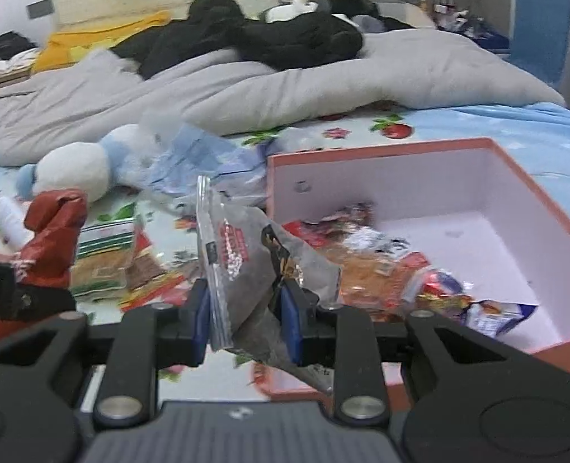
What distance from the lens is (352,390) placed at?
0.217 ft

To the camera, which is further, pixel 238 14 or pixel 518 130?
pixel 238 14

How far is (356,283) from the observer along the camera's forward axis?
1.351 ft

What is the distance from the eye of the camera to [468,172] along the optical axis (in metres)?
0.538

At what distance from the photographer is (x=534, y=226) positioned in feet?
1.389

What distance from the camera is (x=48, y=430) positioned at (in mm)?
47

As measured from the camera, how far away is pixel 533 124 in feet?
2.549

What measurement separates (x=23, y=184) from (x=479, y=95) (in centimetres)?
94.9

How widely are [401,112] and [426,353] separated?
86.8 centimetres

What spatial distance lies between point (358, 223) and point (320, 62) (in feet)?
1.848

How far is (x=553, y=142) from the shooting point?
71.8cm

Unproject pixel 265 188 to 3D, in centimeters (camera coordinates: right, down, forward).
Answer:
(-2.8, -6.1, 58.8)

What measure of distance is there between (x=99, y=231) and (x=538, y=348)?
1.977 ft

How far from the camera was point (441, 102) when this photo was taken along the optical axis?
2.789ft

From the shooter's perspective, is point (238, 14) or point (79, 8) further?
point (79, 8)

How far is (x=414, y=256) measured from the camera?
46.4cm

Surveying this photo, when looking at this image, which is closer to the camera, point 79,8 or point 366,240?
point 366,240

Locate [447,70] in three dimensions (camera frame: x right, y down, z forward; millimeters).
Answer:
(385, -361, 859)

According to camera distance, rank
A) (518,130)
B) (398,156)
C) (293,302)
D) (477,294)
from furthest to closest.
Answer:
(518,130) → (398,156) → (477,294) → (293,302)

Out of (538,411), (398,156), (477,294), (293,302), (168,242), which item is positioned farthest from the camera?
(168,242)

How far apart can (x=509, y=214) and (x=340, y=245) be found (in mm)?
230

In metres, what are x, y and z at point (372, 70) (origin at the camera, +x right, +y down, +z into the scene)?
(0.202, -0.354, 0.865)

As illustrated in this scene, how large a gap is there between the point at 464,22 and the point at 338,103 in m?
1.507
